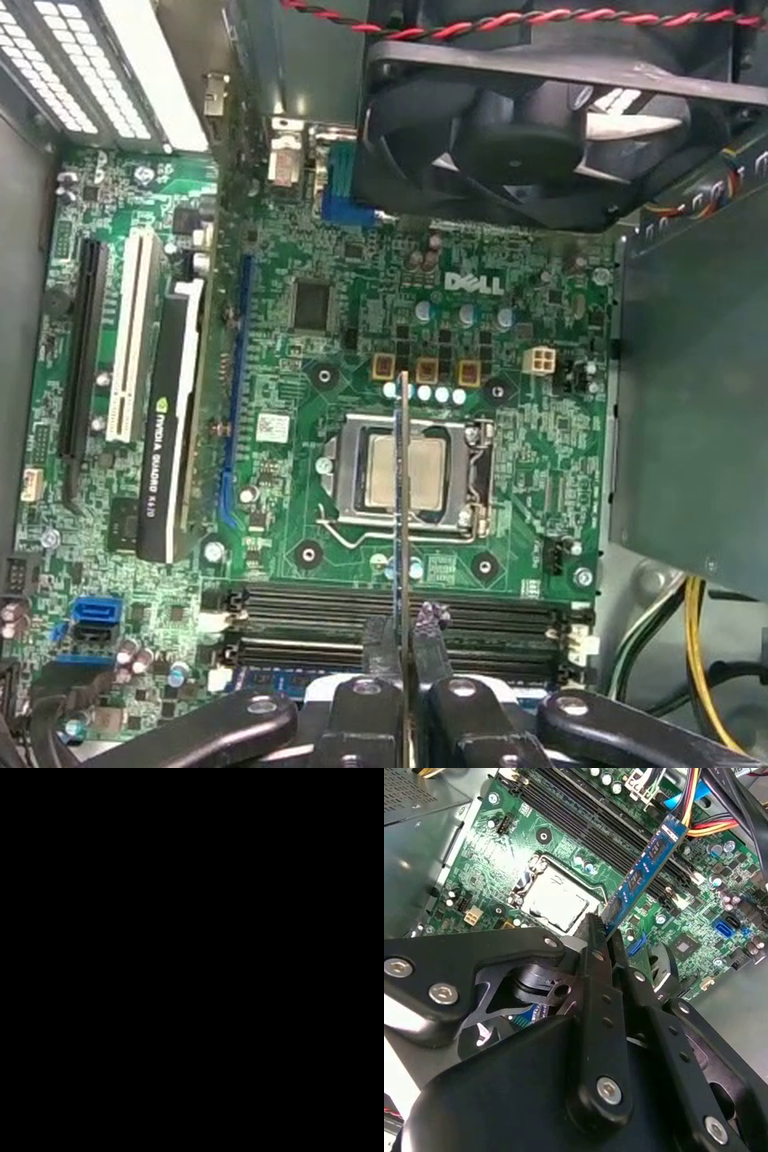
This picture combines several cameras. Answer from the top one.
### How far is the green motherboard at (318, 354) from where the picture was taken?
~10.6 inches

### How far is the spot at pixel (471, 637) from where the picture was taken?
~10.4 inches

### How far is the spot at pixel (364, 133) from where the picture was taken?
~7.3 inches

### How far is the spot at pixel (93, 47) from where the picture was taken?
~7.6 inches

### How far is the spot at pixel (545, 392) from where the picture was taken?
~11.0 inches

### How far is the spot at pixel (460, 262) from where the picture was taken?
~11.0 inches

